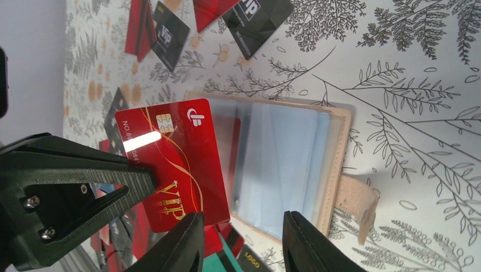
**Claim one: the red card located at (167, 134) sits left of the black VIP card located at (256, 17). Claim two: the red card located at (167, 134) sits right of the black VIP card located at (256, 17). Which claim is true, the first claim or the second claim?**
the first claim

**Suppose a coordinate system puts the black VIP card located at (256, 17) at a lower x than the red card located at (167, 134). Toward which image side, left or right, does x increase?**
left

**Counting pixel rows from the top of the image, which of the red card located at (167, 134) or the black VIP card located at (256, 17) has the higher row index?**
the red card

